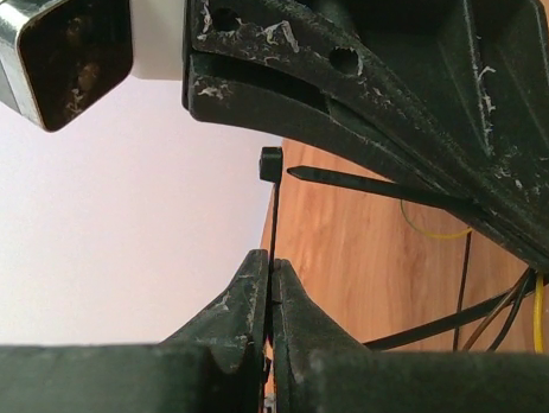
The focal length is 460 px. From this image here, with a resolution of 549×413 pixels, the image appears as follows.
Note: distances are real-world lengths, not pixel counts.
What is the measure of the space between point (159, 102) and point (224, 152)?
0.136m

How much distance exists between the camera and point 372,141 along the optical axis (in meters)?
0.132

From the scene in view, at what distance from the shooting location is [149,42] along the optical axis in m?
0.154

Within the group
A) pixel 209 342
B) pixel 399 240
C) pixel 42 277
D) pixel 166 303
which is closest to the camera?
pixel 209 342

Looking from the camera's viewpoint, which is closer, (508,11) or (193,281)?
(508,11)

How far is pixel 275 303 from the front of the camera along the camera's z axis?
0.102m

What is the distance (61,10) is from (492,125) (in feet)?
0.395

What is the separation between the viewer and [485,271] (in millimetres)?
308

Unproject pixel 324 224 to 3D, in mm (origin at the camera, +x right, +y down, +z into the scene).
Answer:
(59, 22, 550)

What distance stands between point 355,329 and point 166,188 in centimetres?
40.4

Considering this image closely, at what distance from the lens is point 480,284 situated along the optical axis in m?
0.307

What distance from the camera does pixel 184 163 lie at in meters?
0.743

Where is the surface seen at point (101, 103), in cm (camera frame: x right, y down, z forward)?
(-27.1, -16.0, 71.9)

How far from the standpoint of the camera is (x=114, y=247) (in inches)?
24.97

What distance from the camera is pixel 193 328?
0.283ft

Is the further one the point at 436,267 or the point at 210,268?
the point at 210,268

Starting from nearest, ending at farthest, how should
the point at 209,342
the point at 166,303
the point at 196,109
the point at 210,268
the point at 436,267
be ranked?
the point at 209,342 < the point at 196,109 < the point at 436,267 < the point at 166,303 < the point at 210,268

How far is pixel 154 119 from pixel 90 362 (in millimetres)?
757

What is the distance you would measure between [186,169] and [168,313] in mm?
234

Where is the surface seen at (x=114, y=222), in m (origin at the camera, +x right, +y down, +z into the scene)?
(-0.225, 0.023, 0.649)

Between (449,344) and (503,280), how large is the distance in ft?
0.183

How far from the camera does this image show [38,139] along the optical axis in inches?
25.42

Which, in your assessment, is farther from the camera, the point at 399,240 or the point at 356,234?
the point at 356,234
